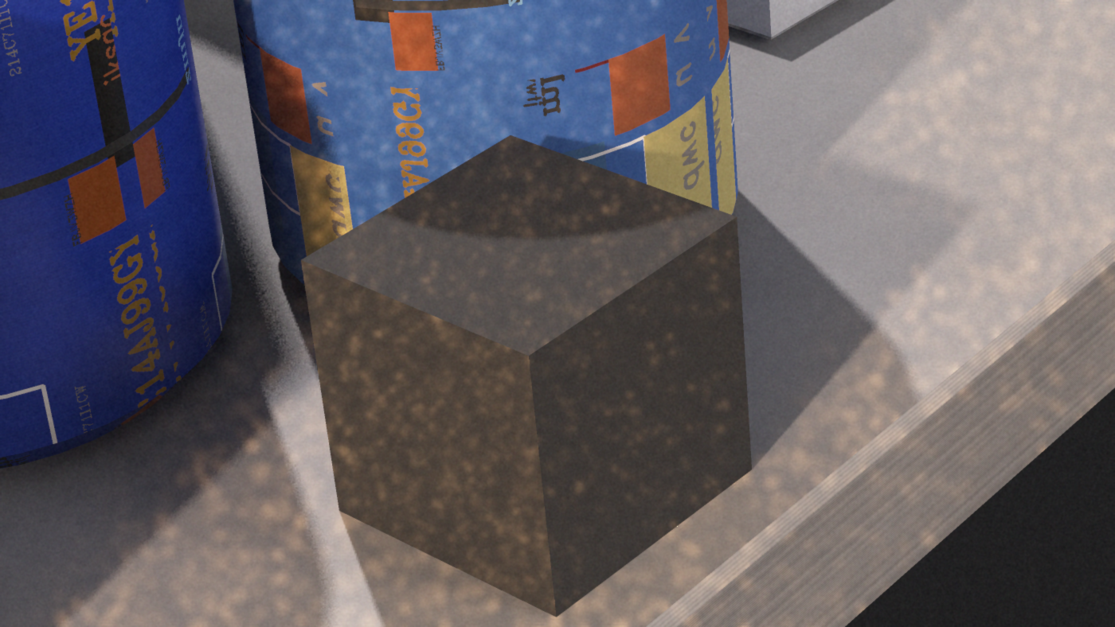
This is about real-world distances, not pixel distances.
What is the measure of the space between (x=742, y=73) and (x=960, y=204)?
0.07 m

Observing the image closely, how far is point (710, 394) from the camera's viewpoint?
1.404 ft

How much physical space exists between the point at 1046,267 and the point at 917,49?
84 millimetres

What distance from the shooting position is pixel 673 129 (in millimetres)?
470

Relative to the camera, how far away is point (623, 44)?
1.492ft

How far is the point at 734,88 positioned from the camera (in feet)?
1.80

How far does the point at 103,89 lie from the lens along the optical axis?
1.427ft

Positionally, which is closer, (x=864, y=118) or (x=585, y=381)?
(x=585, y=381)

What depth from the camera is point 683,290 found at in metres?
0.41

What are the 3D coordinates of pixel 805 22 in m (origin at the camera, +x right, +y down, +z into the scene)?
(0.049, -0.057, 0.570)

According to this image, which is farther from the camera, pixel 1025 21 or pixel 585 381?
pixel 1025 21

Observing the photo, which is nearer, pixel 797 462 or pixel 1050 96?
pixel 797 462

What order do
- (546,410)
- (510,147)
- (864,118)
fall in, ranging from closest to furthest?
(546,410)
(510,147)
(864,118)

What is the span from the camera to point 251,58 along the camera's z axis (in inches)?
18.67

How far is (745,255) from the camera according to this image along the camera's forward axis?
49.7 cm

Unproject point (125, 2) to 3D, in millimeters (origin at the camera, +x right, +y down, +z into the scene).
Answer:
(-65, -47, 435)

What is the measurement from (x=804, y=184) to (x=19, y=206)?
0.15 m

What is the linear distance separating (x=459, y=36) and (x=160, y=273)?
6.1 cm

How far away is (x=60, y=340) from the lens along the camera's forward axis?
44.6 cm

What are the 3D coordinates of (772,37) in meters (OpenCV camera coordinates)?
(0.042, -0.053, 0.563)

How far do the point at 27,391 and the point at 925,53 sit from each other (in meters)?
0.20

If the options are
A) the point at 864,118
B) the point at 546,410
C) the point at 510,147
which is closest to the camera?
the point at 546,410
